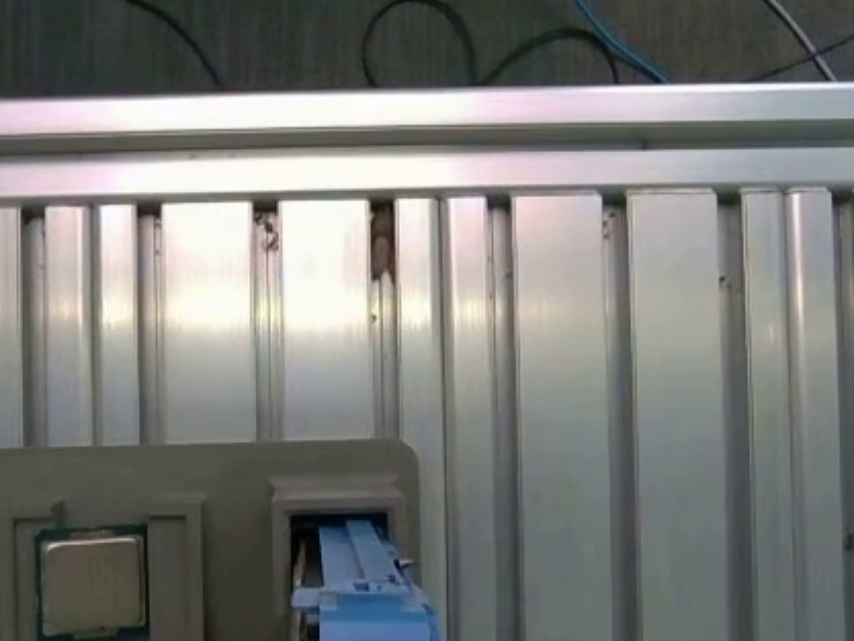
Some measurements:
Prompt: Am I right that the small square silver processor chip at x=91, y=570 is wider than 3 inches?
Response: No.

Prompt: the depth at the small square silver processor chip at x=91, y=570? In inches, please. A rough figure will do. Reply in plain English.
Response: About 10 inches from the camera.

